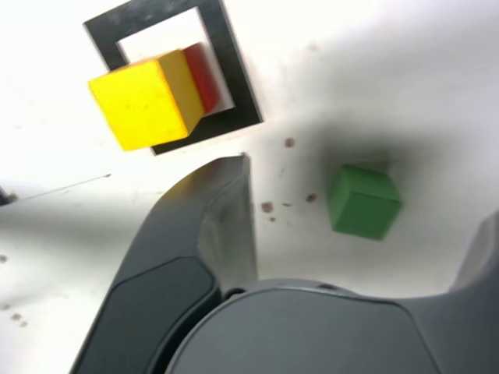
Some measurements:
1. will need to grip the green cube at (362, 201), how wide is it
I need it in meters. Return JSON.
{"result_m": 0.057}
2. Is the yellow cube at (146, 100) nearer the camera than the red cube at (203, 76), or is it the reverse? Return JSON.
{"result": "yellow cube"}
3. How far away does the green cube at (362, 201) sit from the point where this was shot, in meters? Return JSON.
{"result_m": 0.219}
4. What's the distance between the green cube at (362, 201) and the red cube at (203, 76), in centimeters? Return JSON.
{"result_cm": 14.0}
